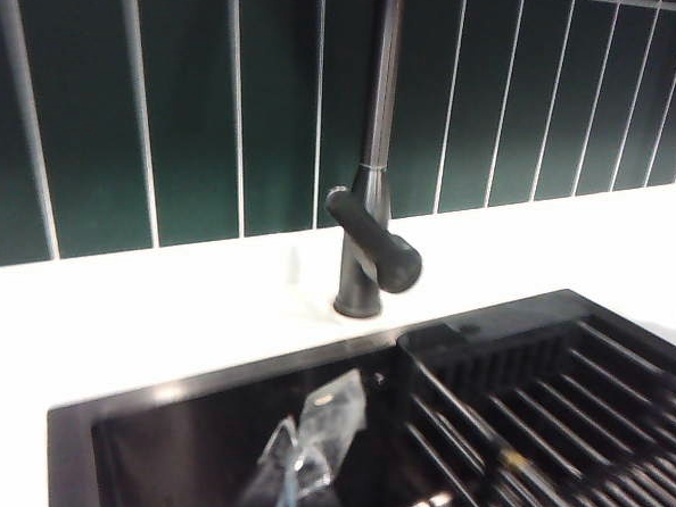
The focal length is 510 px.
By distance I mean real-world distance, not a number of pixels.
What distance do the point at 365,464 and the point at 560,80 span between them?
48.0 cm

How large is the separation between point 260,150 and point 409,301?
0.21 meters

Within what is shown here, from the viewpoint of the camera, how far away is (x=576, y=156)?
2.198 feet

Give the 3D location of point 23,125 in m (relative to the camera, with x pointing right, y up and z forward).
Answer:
(-0.228, 0.093, 0.378)

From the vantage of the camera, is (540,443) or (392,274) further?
(540,443)

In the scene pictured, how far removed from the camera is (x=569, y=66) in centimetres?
60.3

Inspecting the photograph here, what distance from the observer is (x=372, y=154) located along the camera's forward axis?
42.7cm

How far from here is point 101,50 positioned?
0.38 meters

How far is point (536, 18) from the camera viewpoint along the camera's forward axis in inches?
21.86

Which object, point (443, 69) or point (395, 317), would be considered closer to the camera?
point (395, 317)

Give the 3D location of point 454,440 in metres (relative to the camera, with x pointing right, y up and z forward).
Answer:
(0.090, -0.144, 0.400)

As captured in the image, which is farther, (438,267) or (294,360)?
(438,267)

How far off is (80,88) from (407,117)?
299mm

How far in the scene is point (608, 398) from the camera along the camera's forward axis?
0.48 meters

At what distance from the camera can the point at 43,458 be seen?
30.9 cm

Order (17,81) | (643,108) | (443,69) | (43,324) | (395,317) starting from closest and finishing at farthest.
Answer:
1. (17,81)
2. (43,324)
3. (395,317)
4. (443,69)
5. (643,108)

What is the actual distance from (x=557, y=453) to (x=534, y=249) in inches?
11.72

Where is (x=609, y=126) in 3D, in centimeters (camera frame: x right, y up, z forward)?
(35.7, 16.7, 67.8)

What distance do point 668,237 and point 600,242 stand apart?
128mm

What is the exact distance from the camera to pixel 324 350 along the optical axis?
42.3cm

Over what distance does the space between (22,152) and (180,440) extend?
240 millimetres

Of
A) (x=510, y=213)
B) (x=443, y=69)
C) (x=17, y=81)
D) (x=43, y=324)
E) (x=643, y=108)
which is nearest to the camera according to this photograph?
(x=17, y=81)

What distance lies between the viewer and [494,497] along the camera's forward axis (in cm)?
36.0
